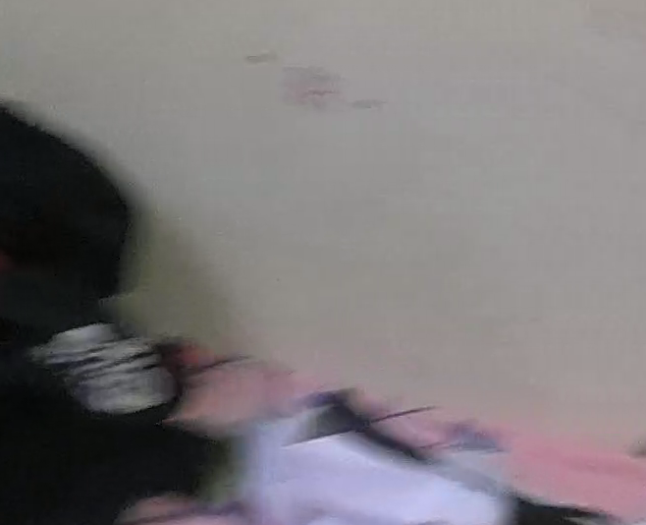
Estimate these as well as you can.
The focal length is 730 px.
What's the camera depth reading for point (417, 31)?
approximately 49 cm

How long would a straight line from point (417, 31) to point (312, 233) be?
approximately 16 cm

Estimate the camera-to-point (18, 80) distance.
approximately 47 cm

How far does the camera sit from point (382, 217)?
approximately 52 cm

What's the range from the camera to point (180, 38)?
approximately 48 cm

